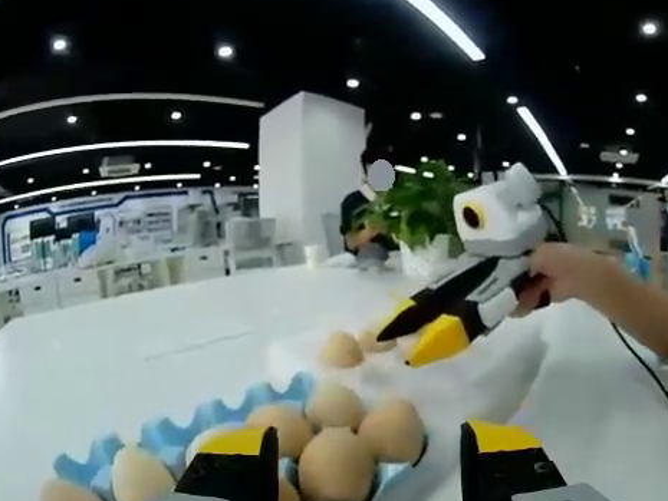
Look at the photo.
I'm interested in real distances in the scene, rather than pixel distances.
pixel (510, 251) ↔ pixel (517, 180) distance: 0.066 metres
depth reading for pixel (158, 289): 0.898 metres
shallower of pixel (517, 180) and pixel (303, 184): pixel (517, 180)
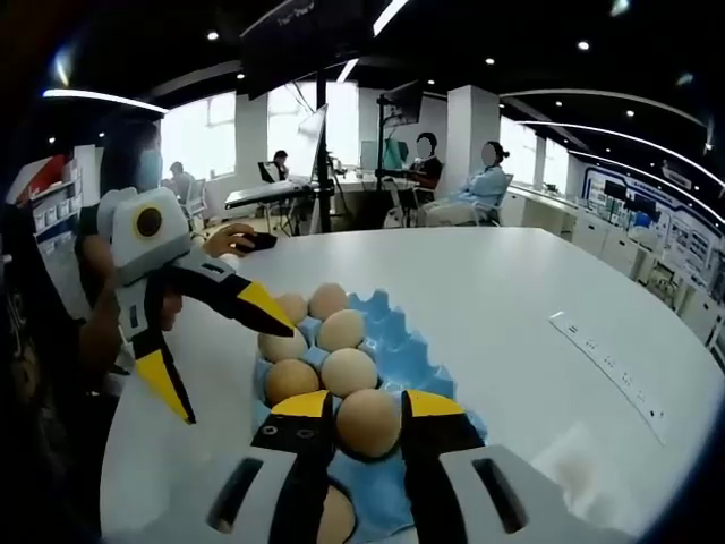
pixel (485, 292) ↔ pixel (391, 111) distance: 1.720 metres
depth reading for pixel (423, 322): 0.287 metres
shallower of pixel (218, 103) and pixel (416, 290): pixel (416, 290)
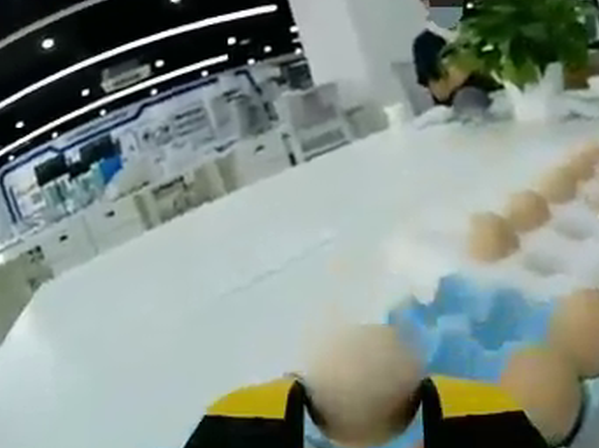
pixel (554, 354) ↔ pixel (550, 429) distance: 0.035 metres
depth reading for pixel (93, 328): 0.464 metres
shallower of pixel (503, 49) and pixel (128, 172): pixel (503, 49)
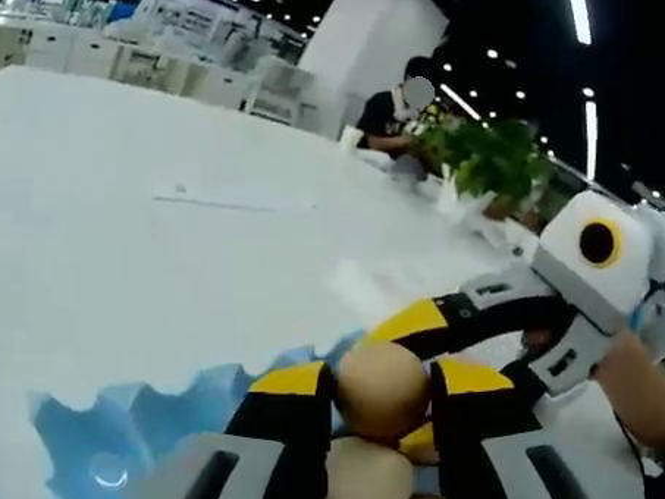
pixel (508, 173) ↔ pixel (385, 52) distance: 3.012 metres
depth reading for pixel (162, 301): 0.192 metres
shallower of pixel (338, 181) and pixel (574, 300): pixel (574, 300)
